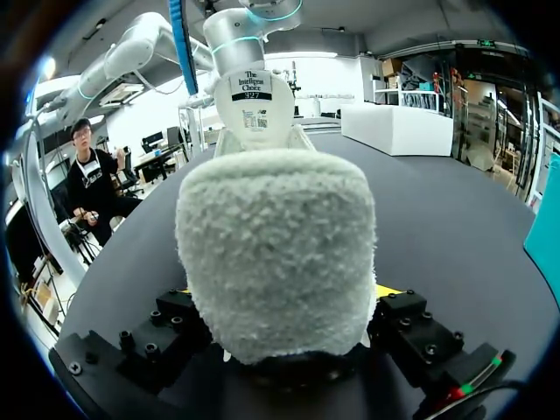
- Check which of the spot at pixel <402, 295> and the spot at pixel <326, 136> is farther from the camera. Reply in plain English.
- The spot at pixel <326, 136>, it's more distant.
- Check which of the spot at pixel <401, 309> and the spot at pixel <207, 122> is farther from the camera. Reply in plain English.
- The spot at pixel <207, 122>, it's more distant.
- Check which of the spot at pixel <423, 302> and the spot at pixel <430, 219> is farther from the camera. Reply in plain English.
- The spot at pixel <430, 219>, it's more distant.
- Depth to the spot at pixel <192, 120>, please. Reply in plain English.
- About 1.626m.
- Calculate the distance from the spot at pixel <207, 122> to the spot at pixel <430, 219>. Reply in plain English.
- It's about 4.728m.
